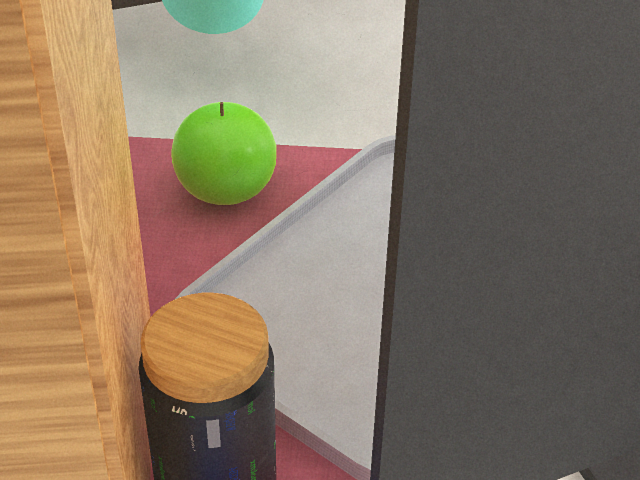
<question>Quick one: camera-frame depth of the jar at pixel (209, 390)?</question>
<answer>roughly 543 mm</answer>
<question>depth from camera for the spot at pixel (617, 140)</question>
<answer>roughly 423 mm</answer>
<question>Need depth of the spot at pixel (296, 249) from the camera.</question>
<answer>roughly 800 mm</answer>
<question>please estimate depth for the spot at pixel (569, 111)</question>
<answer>roughly 402 mm</answer>
